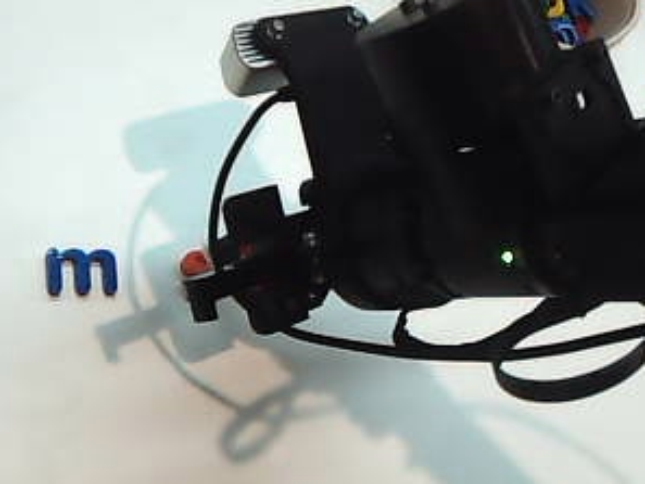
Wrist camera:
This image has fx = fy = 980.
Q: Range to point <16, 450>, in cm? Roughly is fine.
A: 45 centimetres
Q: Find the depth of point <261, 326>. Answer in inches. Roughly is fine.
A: 16 inches
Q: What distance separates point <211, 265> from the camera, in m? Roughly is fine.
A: 0.51 metres
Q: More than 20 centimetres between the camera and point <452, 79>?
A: Yes
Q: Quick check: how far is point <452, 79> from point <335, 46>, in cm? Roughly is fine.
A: 12 centimetres
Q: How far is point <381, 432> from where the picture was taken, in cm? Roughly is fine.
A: 52 centimetres
